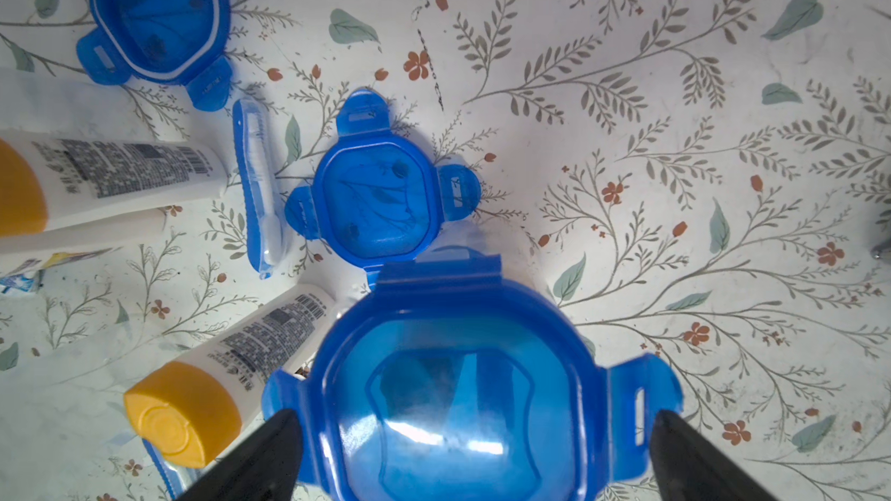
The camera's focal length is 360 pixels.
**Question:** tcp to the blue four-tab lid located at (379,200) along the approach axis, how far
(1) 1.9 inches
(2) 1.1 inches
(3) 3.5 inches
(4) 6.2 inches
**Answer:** 4

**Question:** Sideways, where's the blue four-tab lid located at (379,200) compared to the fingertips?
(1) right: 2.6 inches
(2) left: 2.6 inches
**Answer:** 2

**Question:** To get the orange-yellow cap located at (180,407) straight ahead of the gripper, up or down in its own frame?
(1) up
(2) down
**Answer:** 2

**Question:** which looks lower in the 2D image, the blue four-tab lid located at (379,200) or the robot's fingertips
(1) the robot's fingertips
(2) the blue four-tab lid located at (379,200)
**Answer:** 1

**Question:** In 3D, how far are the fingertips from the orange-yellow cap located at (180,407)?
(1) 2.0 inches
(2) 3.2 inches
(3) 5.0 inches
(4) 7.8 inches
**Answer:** 3

